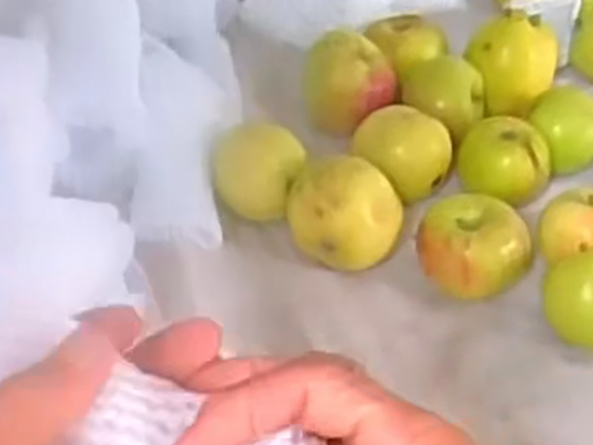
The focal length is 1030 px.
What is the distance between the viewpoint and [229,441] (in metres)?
0.30

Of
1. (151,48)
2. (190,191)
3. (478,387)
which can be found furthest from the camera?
(151,48)

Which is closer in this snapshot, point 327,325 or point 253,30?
point 327,325

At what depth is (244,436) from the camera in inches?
11.91

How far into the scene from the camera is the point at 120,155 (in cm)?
62.2

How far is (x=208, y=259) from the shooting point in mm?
615

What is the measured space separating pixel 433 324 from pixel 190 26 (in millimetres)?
279

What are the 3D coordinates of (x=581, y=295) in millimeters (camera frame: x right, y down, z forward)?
(161, 42, 582)

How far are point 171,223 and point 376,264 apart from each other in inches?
4.99

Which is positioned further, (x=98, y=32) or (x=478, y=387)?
(x=98, y=32)

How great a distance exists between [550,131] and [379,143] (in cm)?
12.1

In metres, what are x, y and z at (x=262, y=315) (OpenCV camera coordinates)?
(-0.020, 0.055, 0.603)

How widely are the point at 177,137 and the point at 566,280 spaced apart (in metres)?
0.25

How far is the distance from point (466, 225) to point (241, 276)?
0.446 feet

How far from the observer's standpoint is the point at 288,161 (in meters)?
0.65

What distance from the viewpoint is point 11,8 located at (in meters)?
0.68

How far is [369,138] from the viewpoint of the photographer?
27.22 inches

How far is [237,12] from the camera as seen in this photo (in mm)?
765

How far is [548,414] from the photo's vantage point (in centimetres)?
55.9

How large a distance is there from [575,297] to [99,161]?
11.35 inches

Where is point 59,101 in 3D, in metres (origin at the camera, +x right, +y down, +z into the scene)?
(-0.138, -0.070, 0.603)

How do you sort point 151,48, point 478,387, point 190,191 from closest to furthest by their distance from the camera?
point 478,387 → point 190,191 → point 151,48

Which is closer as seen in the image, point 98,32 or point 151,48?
point 98,32
